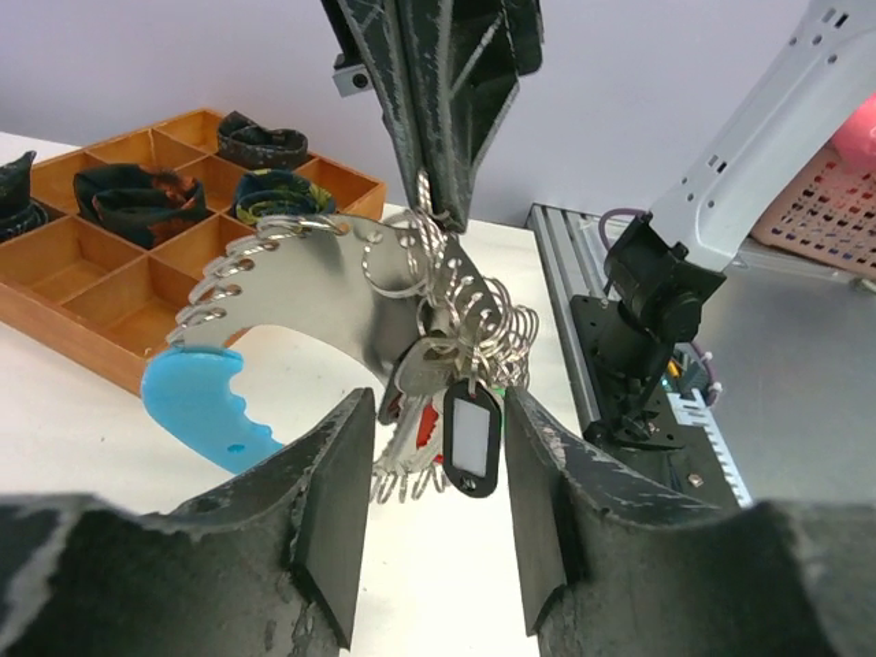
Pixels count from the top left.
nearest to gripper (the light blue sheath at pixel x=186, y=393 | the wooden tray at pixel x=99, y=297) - the light blue sheath
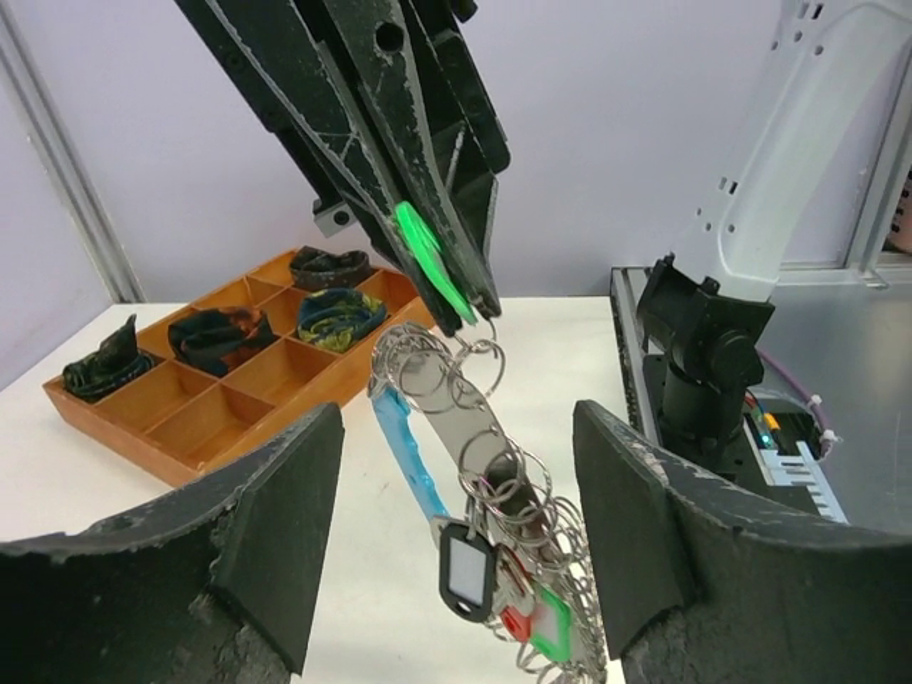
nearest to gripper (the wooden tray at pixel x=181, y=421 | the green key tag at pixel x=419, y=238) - the green key tag
